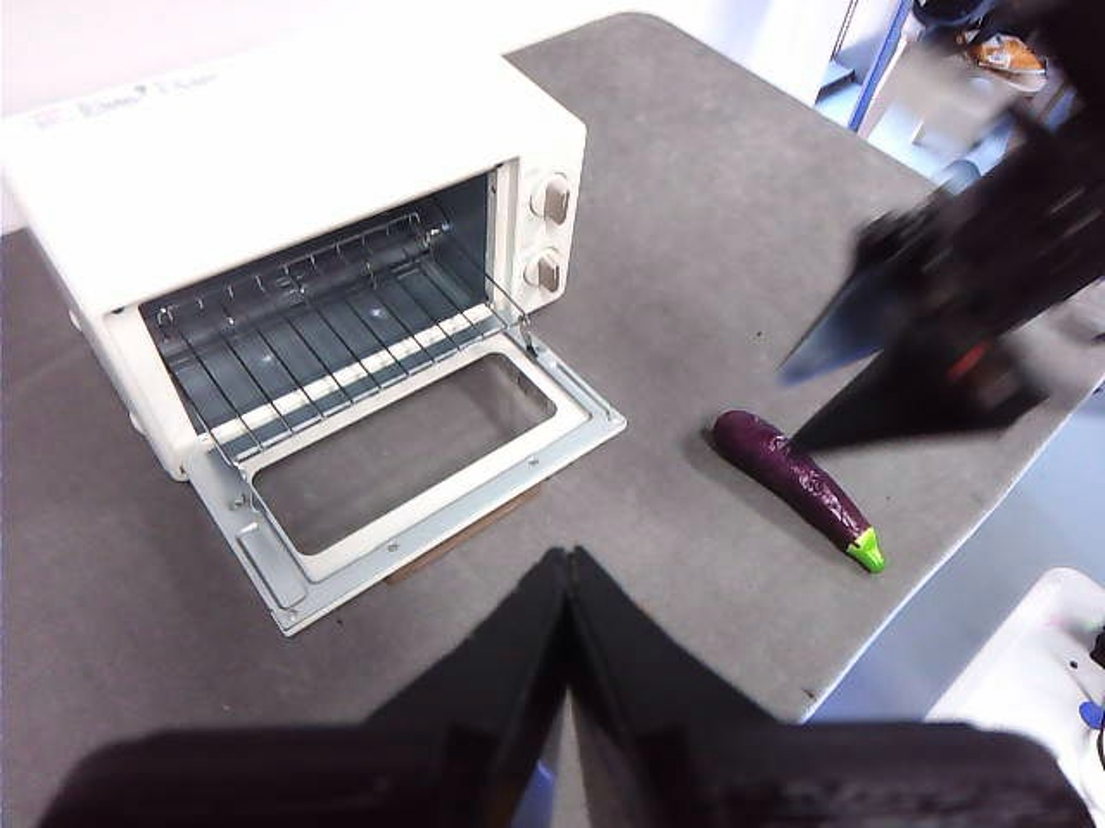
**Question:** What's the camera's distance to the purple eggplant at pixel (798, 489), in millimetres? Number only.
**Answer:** 629

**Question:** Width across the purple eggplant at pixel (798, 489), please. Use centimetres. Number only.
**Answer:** 3.9

